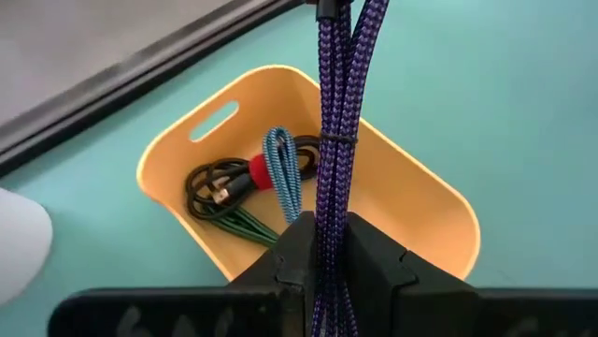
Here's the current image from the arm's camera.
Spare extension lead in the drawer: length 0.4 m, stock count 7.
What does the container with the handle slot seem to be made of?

Smooth plastic

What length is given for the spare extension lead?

The spare extension lead is listed as 0.4 m long.

What is the true 3D distance from point <173, 221> to point <372, 309>? Answer in a sentence.

The estimated distance from point <372, 309> to point <173, 221> is 24.2 cm.

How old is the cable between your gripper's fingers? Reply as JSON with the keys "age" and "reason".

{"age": null, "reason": "The cable's age can't be told from a photo."}

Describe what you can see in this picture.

A black gripper holds a bundled purple cable in front of a light orange tray with more coiled cables in it, on a teal surface.

If you stretched a string from point <28, 265> straight to the yellow tray seen at <439, 202>, how long would it be? Answer in a sentence.

A straight line from point <28, 265> to the yellow tray seen at <439, 202> would be 32.2 cm long.

